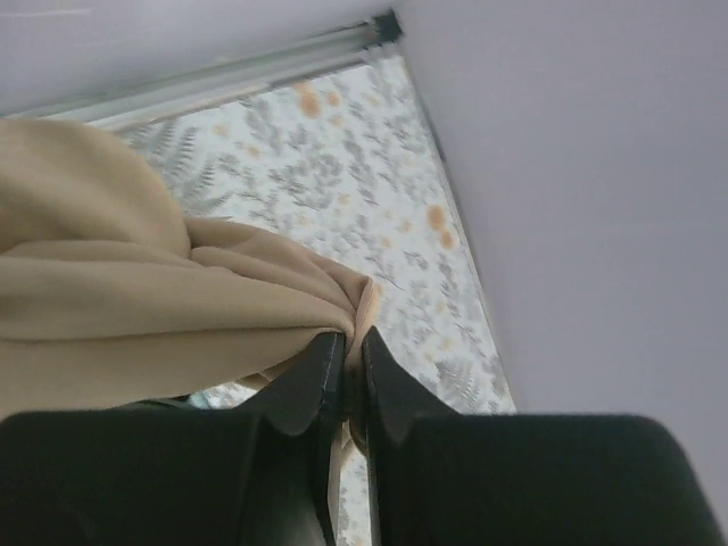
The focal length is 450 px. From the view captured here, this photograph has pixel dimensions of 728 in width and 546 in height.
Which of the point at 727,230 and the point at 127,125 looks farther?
the point at 727,230

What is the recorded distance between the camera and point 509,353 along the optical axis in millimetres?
797

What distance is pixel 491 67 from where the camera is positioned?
581 mm

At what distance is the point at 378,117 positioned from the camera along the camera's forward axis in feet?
1.994

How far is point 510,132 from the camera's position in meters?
0.609

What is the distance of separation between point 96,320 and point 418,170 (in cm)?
57.5

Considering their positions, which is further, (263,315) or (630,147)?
(630,147)

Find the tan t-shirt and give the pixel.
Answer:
(125,284)

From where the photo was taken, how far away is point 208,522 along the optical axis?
0.032 m

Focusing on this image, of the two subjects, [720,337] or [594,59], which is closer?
[594,59]

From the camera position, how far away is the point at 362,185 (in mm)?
588

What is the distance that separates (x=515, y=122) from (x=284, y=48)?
0.313 meters

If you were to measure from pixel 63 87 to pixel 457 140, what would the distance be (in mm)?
504

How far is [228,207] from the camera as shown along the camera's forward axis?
18.55 inches

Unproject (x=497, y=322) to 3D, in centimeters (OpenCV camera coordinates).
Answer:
(25.0, 7.9, 78.1)

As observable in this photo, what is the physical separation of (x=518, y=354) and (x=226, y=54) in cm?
64.6

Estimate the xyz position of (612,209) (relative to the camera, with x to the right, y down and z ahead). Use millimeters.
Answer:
(327, -86, 562)

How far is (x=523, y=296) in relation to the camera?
72.2cm
